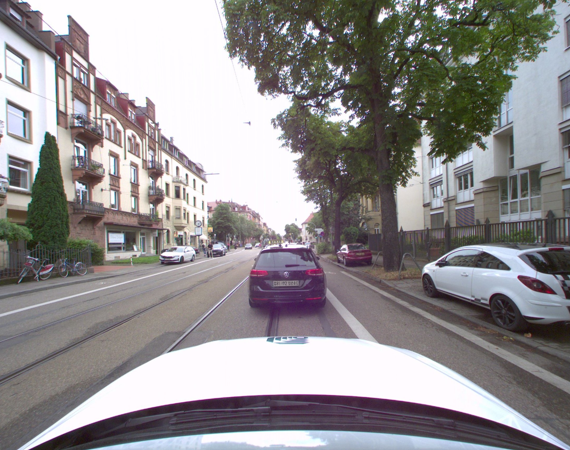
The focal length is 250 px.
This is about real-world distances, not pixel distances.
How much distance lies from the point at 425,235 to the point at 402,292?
32.3 feet

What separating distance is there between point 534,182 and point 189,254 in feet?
86.8

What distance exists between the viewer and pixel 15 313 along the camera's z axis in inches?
238

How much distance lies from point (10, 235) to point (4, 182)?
20.6ft

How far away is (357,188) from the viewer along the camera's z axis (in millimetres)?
21270

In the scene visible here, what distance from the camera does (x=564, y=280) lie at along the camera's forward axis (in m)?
3.96

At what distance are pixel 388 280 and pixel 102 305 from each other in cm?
902

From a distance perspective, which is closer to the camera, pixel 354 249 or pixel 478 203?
pixel 354 249

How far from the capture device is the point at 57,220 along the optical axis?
13.0 m

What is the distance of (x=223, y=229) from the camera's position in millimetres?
73295

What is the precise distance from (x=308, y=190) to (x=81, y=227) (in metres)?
22.3

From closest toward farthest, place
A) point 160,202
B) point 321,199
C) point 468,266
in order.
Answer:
1. point 468,266
2. point 321,199
3. point 160,202

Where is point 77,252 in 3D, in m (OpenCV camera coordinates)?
(-15.66, 2.10, 18.93)

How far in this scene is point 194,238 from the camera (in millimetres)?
48284

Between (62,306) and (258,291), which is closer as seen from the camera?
(258,291)

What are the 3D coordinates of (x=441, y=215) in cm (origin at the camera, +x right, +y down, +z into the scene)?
(1463, -85, 2399)

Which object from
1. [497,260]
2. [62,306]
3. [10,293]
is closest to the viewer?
[497,260]

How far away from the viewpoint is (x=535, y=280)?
4055 mm

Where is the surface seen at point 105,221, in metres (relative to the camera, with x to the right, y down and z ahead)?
(-17.38, -0.30, 24.44)

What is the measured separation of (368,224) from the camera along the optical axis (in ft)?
127

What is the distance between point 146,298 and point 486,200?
22.1m

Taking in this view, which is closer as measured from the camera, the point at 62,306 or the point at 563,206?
the point at 62,306

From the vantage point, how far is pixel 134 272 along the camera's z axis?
1562cm
